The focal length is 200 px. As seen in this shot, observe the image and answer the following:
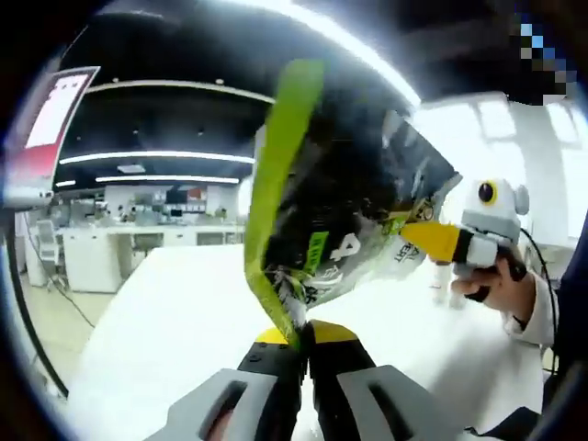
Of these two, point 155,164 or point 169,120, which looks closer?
point 169,120

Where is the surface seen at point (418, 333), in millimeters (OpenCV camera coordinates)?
(156, 137, 204)

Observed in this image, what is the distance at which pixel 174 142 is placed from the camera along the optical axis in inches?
122.88

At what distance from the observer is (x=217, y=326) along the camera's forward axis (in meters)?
0.23

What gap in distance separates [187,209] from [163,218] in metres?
0.69

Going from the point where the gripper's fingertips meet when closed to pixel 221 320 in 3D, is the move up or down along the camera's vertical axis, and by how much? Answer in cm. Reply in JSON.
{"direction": "down", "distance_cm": 7.7}

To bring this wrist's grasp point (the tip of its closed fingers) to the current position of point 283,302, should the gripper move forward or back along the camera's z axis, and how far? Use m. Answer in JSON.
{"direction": "back", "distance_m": 0.056}

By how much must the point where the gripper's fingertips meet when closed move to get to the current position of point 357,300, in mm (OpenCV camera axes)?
(104, 76, 213)

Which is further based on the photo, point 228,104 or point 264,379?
point 228,104

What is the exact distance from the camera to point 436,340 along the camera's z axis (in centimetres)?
17.9

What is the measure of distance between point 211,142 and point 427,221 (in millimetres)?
4361

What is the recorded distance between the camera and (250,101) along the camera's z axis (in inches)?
91.99

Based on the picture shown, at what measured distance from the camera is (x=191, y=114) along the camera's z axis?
7.789 ft

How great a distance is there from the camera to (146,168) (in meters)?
3.71

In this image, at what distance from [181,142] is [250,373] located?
14.769ft

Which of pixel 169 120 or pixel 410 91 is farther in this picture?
pixel 169 120

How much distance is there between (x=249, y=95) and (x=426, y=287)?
2.88m

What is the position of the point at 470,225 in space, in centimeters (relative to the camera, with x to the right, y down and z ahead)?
(19.1, -0.8, 16.1)

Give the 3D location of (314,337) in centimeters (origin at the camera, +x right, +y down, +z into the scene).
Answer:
(0.5, 5.0, 8.4)

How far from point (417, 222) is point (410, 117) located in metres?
3.12

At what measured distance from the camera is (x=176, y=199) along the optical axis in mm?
4142

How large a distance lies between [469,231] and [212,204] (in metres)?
5.21

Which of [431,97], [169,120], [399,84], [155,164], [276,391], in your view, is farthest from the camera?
[155,164]

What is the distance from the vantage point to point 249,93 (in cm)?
210.0

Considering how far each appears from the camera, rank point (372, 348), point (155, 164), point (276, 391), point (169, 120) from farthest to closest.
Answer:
point (155, 164) > point (169, 120) > point (372, 348) > point (276, 391)

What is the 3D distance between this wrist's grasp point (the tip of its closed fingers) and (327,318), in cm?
17.3

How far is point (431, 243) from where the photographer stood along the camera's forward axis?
118mm
